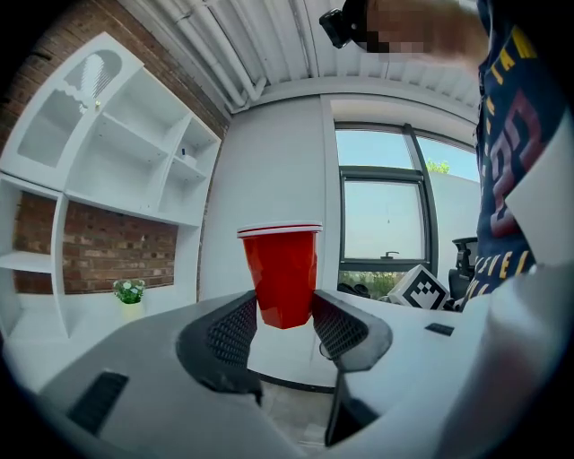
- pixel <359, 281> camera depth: 1043 millimeters.
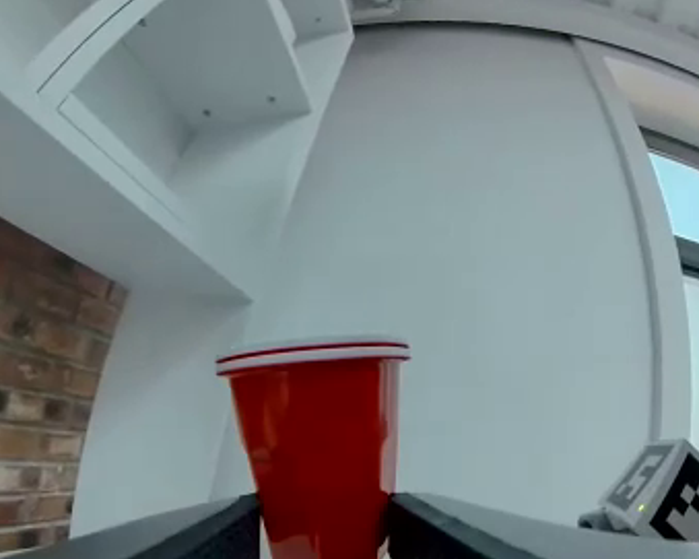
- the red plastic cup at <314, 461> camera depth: 80 millimeters.
